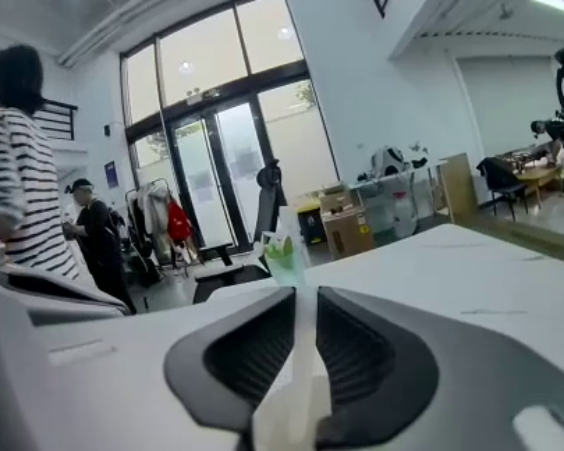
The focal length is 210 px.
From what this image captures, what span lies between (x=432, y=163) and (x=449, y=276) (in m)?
2.299

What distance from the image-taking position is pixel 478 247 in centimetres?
35.1

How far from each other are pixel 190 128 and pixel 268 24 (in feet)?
7.245

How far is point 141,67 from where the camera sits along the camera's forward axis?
3018 millimetres

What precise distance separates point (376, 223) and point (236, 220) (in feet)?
6.989

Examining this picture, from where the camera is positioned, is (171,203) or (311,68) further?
(171,203)

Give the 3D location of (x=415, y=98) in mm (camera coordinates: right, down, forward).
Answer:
(1859, -1729, 2218)

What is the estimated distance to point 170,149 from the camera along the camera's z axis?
128.26 inches

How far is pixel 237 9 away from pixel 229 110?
197.1 cm

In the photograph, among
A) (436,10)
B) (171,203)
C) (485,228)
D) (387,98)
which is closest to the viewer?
(436,10)

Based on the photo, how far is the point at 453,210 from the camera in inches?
96.08

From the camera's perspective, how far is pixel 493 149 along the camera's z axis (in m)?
2.153

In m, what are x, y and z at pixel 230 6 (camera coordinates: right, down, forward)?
(-1.059, -3.776, 2.473)

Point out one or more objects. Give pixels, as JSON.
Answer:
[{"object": "cup", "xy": [277, 444]}, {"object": "thin pale straw", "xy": [301, 368]}]

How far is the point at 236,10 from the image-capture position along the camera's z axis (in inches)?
97.85

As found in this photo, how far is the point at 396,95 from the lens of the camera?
7.448 feet

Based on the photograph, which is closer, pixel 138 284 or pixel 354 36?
pixel 354 36

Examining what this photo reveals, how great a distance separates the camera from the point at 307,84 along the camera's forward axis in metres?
2.723
